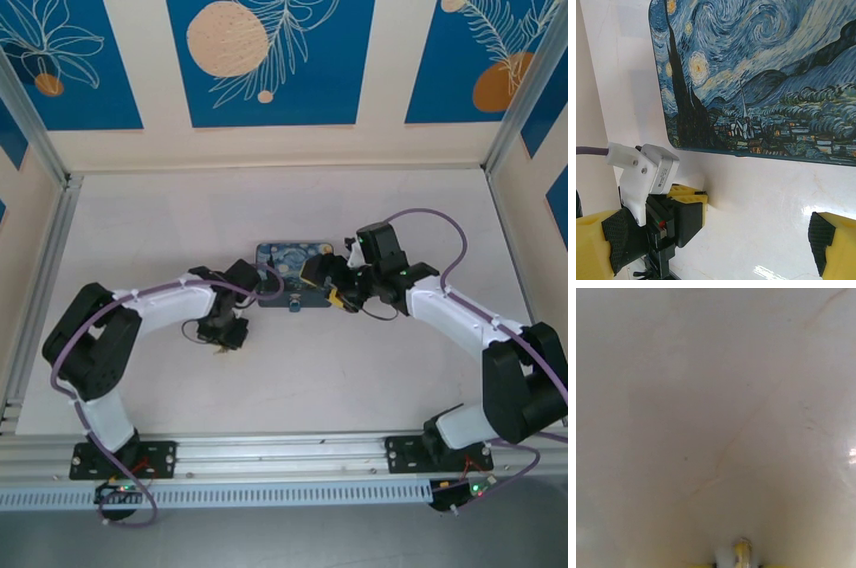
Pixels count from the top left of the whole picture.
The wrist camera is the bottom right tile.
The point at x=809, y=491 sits 79mm from the camera.
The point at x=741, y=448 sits 76mm from the camera.
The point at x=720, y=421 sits 74mm from the camera.
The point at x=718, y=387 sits 72mm from the camera.
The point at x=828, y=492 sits 79mm from the camera.
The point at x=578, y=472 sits 81mm from the camera.
